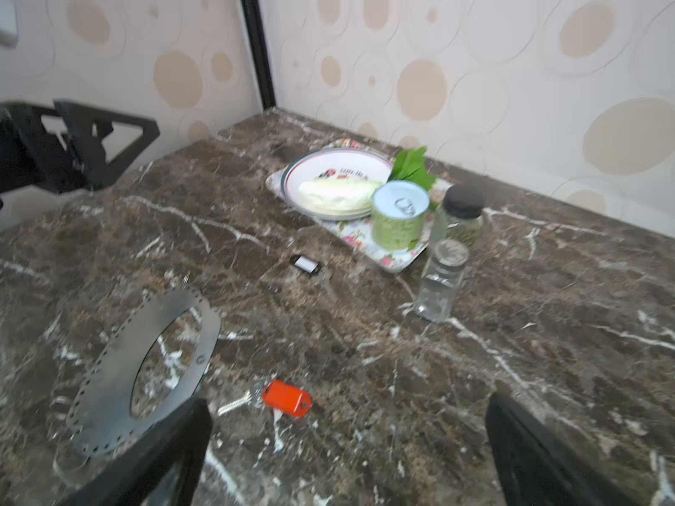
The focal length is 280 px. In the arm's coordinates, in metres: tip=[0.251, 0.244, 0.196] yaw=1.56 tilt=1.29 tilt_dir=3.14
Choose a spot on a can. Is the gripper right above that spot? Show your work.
Can: at (401, 203)
Where the gripper would land: (350, 504)
Offset right in the image ≈ 0.073 m
Offset up in the image ≈ 0.275 m
Image right, in the arm's axes = (cos(yaw), sin(yaw)) = (cos(1.56), sin(1.56)) = (0.011, 1.000)
Image up, in the arm's axes = (-sin(yaw), cos(yaw)) = (-1.000, 0.011)
Move = offset right × image right + offset up × image up = 0.073 × (0.011, 1.000) + 0.275 × (-1.000, 0.011) = (-0.274, 0.076) m
New position = tip + move = (0.251, 0.244) + (-0.274, 0.076) = (-0.023, 0.320) m
Length of the move = √((-0.274)² + 0.076²) = 0.284 m
Lined up (within 0.02 m)? 0.284 ≥ 0.02, so no
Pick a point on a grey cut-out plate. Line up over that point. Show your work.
Grey cut-out plate: at (100, 418)
Where the gripper would land: (350, 504)
Offset right in the image ≈ -0.232 m
Offset up in the image ≈ 0.060 m
Image right, in the arm's axes = (cos(yaw), sin(yaw)) = (cos(1.56), sin(1.56)) = (0.011, 1.000)
Image up, in the arm's axes = (-sin(yaw), cos(yaw)) = (-1.000, 0.011)
Move = offset right × image right + offset up × image up = -0.232 × (0.011, 1.000) + 0.060 × (-1.000, 0.011) = (-0.063, -0.231) m
New position = tip + move = (0.251, 0.244) + (-0.063, -0.231) = (0.188, 0.013) m
Length of the move = √((-0.063)² + (-0.231)²) = 0.239 m
Lined up before moving (within 0.02 m)? 0.239 ≥ 0.02, so no
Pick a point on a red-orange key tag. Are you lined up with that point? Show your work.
Red-orange key tag: at (283, 397)
Where the gripper would land: (350, 504)
Offset right in the image ≈ -0.062 m
Offset up in the image ≈ 0.074 m
Image right, in the arm's axes = (cos(yaw), sin(yaw)) = (cos(1.56), sin(1.56)) = (0.011, 1.000)
Image up, in the arm's axes = (-sin(yaw), cos(yaw)) = (-1.000, 0.011)
Move = offset right × image right + offset up × image up = -0.062 × (0.011, 1.000) + 0.074 × (-1.000, 0.011) = (-0.075, -0.061) m
New position = tip + move = (0.251, 0.244) + (-0.075, -0.061) = (0.176, 0.183) m
Length of the move = √((-0.075)² + (-0.061)²) = 0.097 m
Lined up (within 0.02 m)? 0.097 ≥ 0.02, so no
